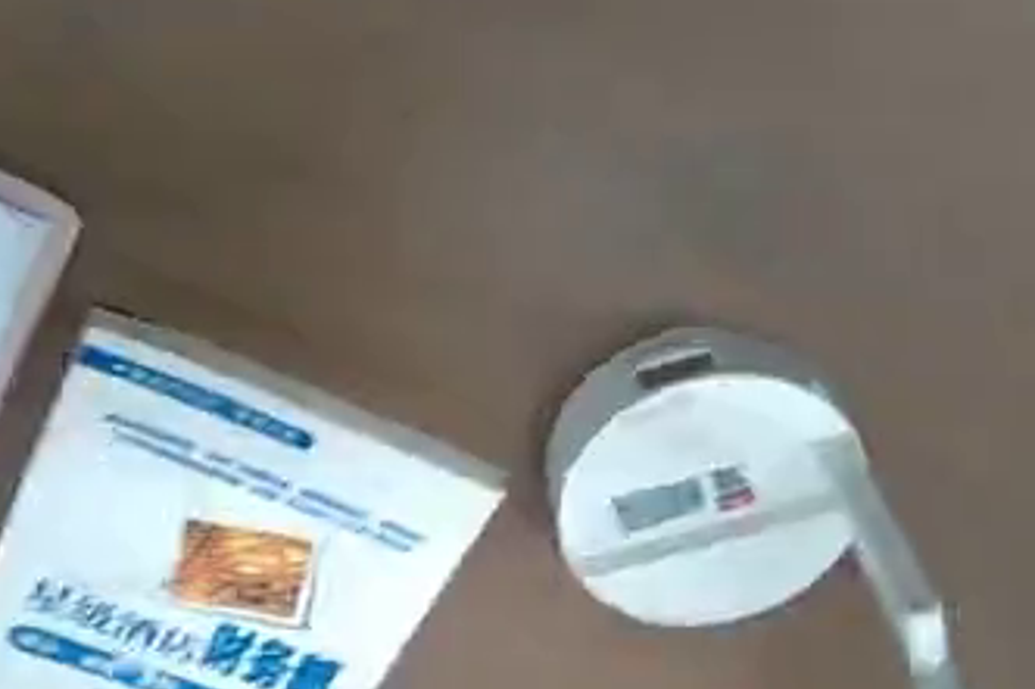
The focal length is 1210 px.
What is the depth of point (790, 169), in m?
0.42
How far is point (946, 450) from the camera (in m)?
0.49
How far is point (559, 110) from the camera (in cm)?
40.8
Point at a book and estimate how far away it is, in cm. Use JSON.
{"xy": [216, 581], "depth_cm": 49.1}
